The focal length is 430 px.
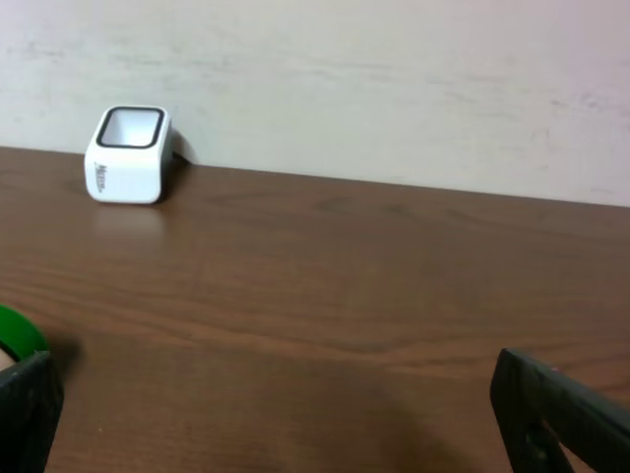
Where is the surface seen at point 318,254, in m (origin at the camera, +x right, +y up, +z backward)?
(0.002, -0.018, -0.438)

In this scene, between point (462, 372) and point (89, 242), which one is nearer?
point (462, 372)

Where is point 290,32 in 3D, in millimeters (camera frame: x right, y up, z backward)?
(-31, 248, -513)

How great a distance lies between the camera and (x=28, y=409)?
7.6 centimetres

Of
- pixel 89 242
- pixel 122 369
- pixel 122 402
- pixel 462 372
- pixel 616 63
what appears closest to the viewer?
pixel 122 402

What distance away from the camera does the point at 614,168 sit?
58.4 centimetres

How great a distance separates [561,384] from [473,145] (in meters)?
0.540

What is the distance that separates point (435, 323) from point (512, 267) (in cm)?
13.8

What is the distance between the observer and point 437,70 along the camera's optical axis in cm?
52.9

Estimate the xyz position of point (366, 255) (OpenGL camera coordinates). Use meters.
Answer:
(0.051, -0.019, -0.445)

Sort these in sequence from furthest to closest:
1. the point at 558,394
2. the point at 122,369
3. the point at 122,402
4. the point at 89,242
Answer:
1. the point at 89,242
2. the point at 122,369
3. the point at 122,402
4. the point at 558,394

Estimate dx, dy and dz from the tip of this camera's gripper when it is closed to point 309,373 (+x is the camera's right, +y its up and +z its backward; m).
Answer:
(0.005, -0.063, -0.211)

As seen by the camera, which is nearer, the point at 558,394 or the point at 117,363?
the point at 558,394

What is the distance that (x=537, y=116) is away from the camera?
0.553 m

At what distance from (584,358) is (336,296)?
19.7 cm

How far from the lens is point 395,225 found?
0.505m

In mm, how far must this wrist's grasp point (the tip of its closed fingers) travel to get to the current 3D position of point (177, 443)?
192

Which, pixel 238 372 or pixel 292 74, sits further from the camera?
pixel 292 74

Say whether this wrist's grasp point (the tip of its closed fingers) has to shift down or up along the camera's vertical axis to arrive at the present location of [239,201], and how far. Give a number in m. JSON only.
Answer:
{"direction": "up", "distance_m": 0.077}

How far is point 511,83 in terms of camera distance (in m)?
0.534

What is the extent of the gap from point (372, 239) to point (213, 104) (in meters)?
0.283

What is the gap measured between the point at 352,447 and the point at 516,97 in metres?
0.465

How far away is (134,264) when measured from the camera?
1.280 feet

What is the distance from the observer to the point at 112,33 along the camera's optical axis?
0.520m

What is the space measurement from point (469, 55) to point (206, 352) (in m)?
0.449

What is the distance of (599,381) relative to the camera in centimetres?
33.1

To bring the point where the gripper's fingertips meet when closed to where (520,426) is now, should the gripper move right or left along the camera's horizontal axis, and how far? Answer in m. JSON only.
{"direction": "right", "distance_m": 0.052}
